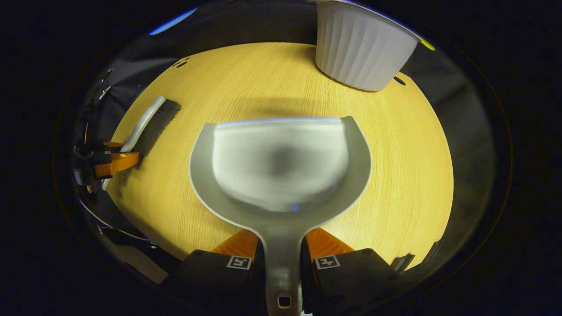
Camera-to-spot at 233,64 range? About 26.9 centimeters.
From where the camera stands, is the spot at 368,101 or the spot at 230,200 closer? The closer one is the spot at 230,200.
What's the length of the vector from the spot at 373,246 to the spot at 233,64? Around 52.3 centimeters.
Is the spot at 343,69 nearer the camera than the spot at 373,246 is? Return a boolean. false
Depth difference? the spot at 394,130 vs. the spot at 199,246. 5.0 centimeters more distance.
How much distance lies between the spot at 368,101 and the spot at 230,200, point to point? Best guess: 30.4 centimeters.
